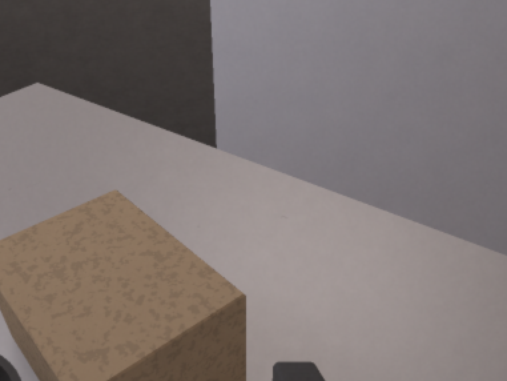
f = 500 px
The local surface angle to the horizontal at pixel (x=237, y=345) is 90°.
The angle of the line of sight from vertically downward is 56°.
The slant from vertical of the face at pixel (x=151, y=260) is 90°.
